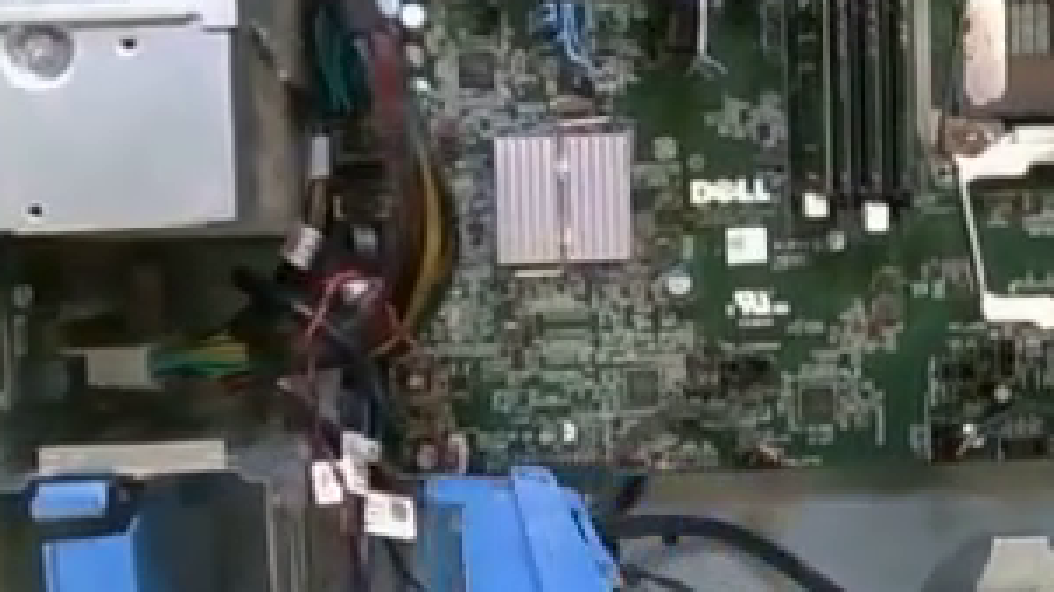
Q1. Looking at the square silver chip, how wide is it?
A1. Around 45 millimetres, I'd say.

